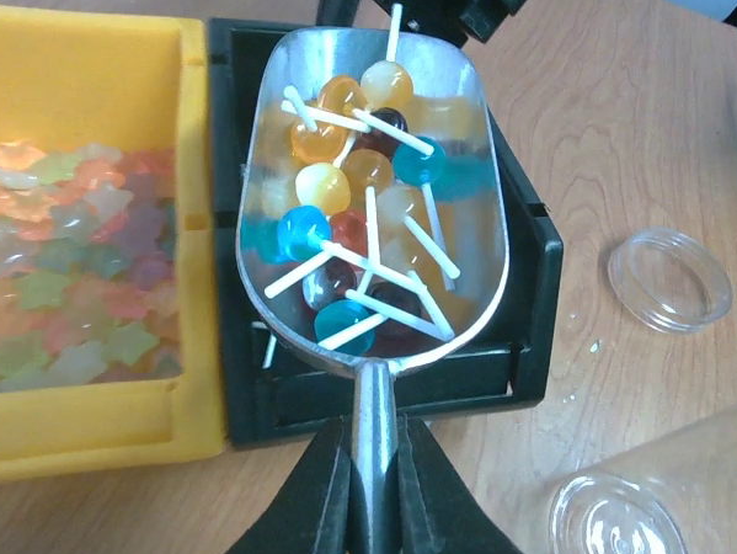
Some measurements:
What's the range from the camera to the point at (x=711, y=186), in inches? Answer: It's about 13.7 in away.
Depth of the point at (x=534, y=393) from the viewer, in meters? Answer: The depth is 0.187 m.
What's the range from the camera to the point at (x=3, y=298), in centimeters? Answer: That's 19.6 cm.
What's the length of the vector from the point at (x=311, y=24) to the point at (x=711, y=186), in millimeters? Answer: Close to 323 mm.
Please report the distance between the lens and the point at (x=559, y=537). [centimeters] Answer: 19.4 cm from the camera.
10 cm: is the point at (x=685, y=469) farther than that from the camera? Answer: yes
